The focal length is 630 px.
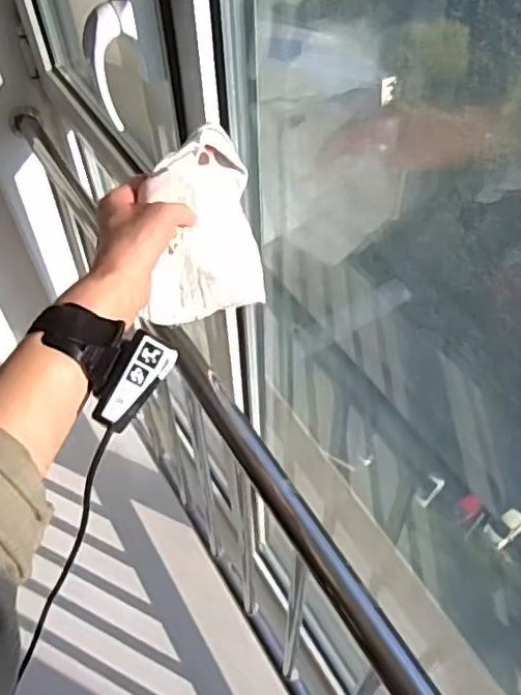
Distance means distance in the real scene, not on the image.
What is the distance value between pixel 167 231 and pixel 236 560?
0.991 m

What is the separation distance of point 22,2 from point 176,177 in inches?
25.10

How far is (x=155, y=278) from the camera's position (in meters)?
0.535

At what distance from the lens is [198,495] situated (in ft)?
4.488

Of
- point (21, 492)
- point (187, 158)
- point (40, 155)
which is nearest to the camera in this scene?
point (21, 492)

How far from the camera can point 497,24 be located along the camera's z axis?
30.0cm

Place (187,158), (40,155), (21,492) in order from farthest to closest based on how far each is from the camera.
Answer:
(40,155), (187,158), (21,492)

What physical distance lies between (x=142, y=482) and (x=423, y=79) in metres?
1.205

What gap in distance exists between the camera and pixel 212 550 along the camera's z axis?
1.351 metres

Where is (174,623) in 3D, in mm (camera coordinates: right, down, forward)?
(-189, 579, 1421)

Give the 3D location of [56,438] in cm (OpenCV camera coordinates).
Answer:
(-13.2, 5.6, 41.1)

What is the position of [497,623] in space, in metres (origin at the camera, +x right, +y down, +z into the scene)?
(0.475, 0.545, 1.363)

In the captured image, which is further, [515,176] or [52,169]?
[52,169]

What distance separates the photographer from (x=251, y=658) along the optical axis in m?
1.310

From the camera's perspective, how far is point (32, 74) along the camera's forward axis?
104.9cm

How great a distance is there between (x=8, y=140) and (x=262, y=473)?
2.651ft

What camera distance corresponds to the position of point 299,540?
674 mm

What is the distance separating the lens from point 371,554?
4.948 ft

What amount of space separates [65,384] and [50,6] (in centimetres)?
75.0

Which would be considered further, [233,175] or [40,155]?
[40,155]

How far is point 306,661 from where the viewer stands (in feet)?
4.199

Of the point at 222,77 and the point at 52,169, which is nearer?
the point at 222,77

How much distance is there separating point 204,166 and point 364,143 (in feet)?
0.507
